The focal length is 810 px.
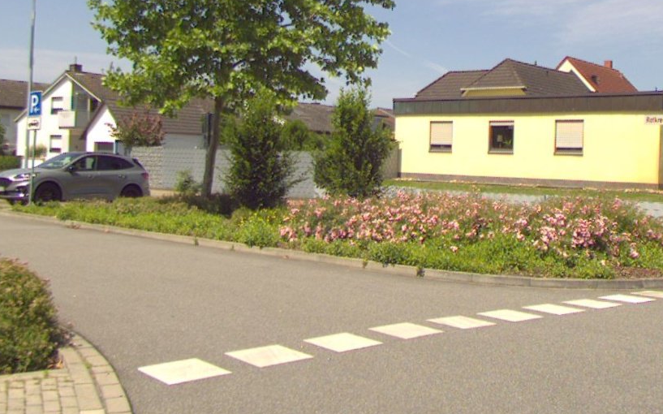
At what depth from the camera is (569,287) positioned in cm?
1033

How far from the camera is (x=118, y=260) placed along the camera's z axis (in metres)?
11.4

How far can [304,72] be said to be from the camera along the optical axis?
20719 millimetres

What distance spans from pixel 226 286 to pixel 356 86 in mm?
7953

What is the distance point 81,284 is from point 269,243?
4.58m

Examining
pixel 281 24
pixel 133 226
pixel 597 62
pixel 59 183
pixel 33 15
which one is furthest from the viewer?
pixel 597 62

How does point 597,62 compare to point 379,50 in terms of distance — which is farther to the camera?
point 597,62

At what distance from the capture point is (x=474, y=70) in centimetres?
5642

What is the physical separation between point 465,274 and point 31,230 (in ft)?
29.8

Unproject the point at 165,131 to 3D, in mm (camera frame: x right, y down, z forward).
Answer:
(-8530, -3804, 41537)

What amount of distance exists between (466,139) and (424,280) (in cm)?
2427

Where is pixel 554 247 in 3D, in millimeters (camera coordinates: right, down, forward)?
(3174, 544, 11475)

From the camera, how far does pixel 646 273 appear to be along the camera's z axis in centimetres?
1105

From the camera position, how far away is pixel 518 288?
394 inches

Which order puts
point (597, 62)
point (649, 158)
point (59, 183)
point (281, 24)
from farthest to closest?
point (597, 62)
point (649, 158)
point (59, 183)
point (281, 24)

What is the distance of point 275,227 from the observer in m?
14.5

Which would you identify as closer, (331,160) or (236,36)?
(331,160)

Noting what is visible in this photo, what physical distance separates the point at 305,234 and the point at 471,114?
21.3 metres

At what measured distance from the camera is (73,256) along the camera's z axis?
38.8 ft

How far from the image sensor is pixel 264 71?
61.5 ft

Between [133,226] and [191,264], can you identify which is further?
[133,226]

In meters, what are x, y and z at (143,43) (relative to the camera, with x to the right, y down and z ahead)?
(-4.53, -3.79, 19.21)

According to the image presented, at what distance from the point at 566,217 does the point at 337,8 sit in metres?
10.9
